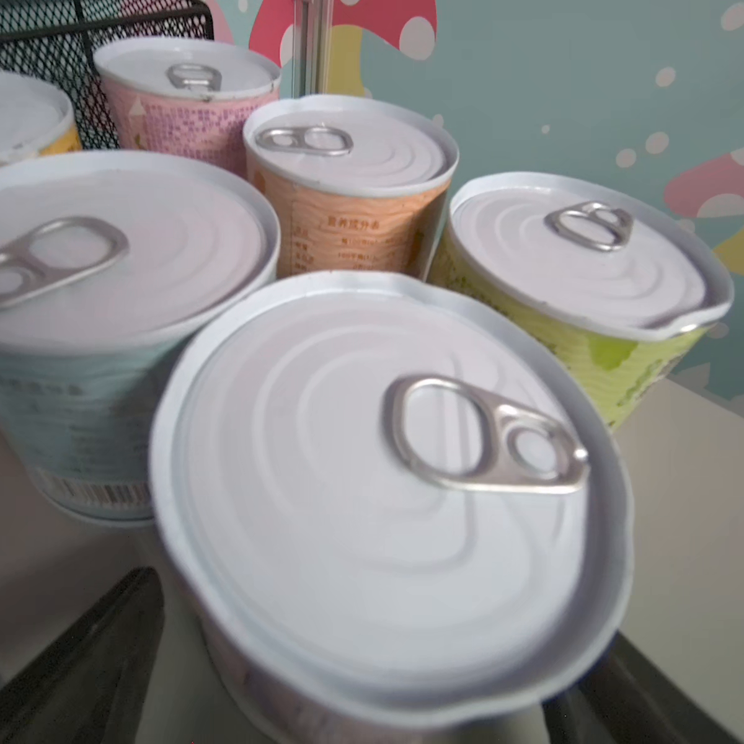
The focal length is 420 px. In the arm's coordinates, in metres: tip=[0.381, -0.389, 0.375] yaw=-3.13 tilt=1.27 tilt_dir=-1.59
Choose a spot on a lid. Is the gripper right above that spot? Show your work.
Lid: at (79, 252)
Spot straight below the gripper: (337, 599)
Offset right in the image ≈ -0.059 m
Offset up in the image ≈ 0.046 m
Image right, in the arm's axes = (cos(yaw), sin(yaw)) = (cos(-3.13), sin(-3.13)) = (-1.000, -0.012)
Image up, in the arm's axes = (-sin(yaw), cos(yaw)) = (0.012, -1.000)
Move = offset right × image right + offset up × image up = -0.059 × (-1.000, -0.012) + 0.046 × (0.012, -1.000) = (0.060, -0.045) m
Goal = tip + move = (0.381, -0.389) + (0.060, -0.045) = (0.441, -0.434) m
Distance to move = √(0.060² + (-0.045)²) = 0.075 m
Lined up (within 0.02 m)? 0.075 ≥ 0.02, so no
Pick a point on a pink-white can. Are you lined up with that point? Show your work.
Pink-white can: at (186, 88)
Spot straight below the gripper: (337, 599)
Offset right in the image ≈ -0.063 m
Offset up in the image ≈ 0.150 m
Image right, in the arm's axes = (cos(yaw), sin(yaw)) = (cos(-3.13), sin(-3.13)) = (-1.000, -0.012)
Image up, in the arm's axes = (-sin(yaw), cos(yaw)) = (0.012, -1.000)
Move = offset right × image right + offset up × image up = -0.063 × (-1.000, -0.012) + 0.150 × (0.012, -1.000) = (0.065, -0.149) m
Goal = tip + move = (0.381, -0.389) + (0.065, -0.149) = (0.446, -0.538) m
Distance to move = √(0.065² + (-0.149)²) = 0.163 m
Lined up (within 0.02 m)? 0.163 ≥ 0.02, so no
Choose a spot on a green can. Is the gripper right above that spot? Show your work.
Green can: at (562, 252)
Spot straight below the gripper: (337, 599)
Offset right in the image ≈ 0.058 m
Offset up in the image ≈ 0.067 m
Image right, in the arm's axes = (cos(yaw), sin(yaw)) = (cos(-3.13), sin(-3.13)) = (-1.000, -0.012)
Image up, in the arm's axes = (-sin(yaw), cos(yaw)) = (0.012, -1.000)
Move = offset right × image right + offset up × image up = 0.058 × (-1.000, -0.012) + 0.067 × (0.012, -1.000) = (-0.057, -0.068) m
Goal = tip + move = (0.381, -0.389) + (-0.057, -0.068) = (0.324, -0.457) m
Distance to move = √((-0.057)² + (-0.068)²) = 0.089 m
Lined up (within 0.02 m)? 0.089 ≥ 0.02, so no
